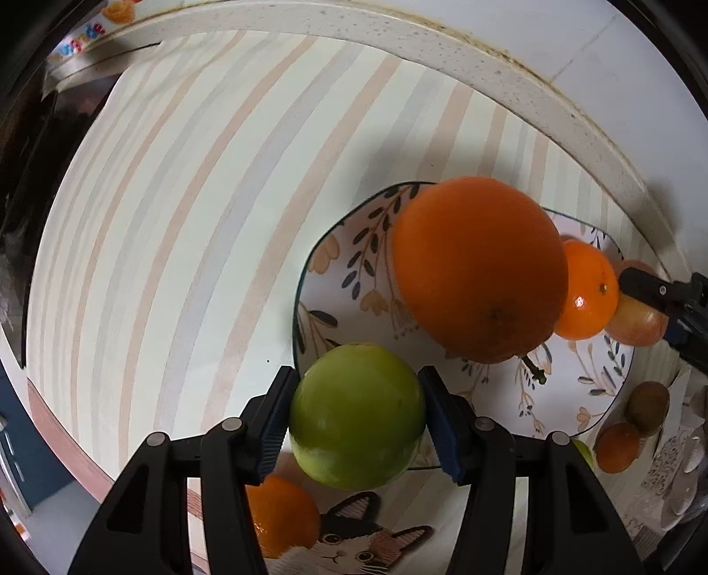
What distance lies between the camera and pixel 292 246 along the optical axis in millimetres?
141

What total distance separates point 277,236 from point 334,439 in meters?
0.11

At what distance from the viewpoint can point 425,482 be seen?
0.476 feet

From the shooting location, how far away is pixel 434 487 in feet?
0.48

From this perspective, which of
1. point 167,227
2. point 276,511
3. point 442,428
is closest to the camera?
point 442,428

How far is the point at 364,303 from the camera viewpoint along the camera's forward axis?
0.425 ft

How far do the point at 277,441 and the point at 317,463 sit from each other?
1.6 centimetres

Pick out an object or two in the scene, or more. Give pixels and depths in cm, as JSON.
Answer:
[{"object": "table covering", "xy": [186, 220], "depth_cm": 13.5}, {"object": "green apple", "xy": [356, 416], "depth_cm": 8.0}, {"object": "floral plate", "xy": [341, 247], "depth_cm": 13.1}]

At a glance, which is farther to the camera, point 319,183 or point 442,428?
point 319,183

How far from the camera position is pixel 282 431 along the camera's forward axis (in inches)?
3.44

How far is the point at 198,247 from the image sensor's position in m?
0.14

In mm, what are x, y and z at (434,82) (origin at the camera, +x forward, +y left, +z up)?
(153, -61, 167)

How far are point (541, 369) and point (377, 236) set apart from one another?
0.14 metres

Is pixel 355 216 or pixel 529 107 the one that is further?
pixel 529 107

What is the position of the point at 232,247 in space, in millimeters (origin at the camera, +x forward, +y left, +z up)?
(138, 68, 29)

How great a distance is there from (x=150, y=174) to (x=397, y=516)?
0.29 metres

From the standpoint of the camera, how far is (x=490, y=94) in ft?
0.53

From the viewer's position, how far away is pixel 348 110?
0.479 ft
